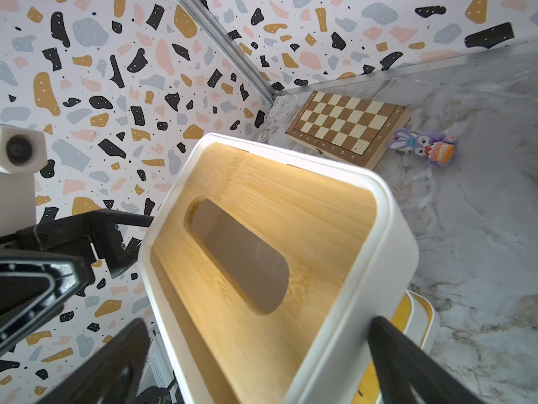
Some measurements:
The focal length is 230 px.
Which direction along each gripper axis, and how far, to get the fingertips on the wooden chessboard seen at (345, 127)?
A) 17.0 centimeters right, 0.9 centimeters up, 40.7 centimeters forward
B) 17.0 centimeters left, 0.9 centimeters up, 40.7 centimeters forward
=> A)
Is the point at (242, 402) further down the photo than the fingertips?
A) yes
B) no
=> A)
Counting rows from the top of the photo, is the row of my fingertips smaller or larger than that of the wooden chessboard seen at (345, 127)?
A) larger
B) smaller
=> A)
